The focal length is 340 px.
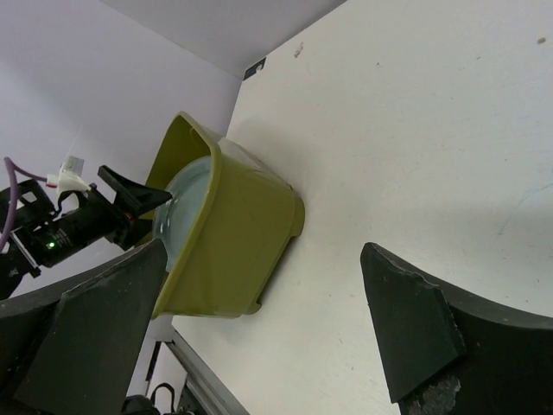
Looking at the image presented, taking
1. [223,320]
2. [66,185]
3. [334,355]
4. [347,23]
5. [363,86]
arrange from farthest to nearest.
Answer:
[223,320]
[347,23]
[66,185]
[363,86]
[334,355]

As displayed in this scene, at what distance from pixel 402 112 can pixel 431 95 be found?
0.129 feet

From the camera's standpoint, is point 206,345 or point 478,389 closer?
point 478,389

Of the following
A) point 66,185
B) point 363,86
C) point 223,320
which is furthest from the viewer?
point 223,320

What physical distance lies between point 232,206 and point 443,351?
0.37 meters

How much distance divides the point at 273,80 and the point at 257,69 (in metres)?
0.13

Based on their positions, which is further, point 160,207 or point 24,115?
point 24,115

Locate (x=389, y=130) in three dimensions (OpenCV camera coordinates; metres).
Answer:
(0.142, -0.104, 0.426)

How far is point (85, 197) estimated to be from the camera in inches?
21.14

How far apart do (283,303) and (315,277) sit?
74 mm

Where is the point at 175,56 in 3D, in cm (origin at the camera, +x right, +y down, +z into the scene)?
(-25.9, -40.0, 86.2)

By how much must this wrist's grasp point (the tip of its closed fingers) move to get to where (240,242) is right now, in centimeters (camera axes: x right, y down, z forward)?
(-4.2, 2.4, 30.8)

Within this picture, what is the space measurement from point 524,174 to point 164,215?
0.51 meters

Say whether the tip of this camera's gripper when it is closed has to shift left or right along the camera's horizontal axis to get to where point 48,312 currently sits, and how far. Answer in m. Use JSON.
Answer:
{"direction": "left", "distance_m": 0.045}

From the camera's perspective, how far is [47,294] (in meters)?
0.09

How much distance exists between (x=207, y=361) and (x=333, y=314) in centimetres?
33.8

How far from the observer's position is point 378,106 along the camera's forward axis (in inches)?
17.85

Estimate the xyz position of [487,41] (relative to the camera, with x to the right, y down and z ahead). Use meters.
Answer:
(0.219, -0.177, 0.346)

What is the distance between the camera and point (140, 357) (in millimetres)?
843

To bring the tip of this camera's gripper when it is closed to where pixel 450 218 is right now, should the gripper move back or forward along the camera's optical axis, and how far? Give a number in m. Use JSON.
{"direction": "forward", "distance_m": 0.176}

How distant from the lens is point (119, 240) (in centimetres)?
56.1

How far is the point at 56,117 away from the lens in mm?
728

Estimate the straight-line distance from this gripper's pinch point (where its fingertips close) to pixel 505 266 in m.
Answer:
0.23

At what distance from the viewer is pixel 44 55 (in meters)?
0.71

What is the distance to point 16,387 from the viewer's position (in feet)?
0.22

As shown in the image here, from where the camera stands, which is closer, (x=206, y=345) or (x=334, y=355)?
(x=334, y=355)

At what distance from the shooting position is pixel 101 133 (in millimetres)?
776
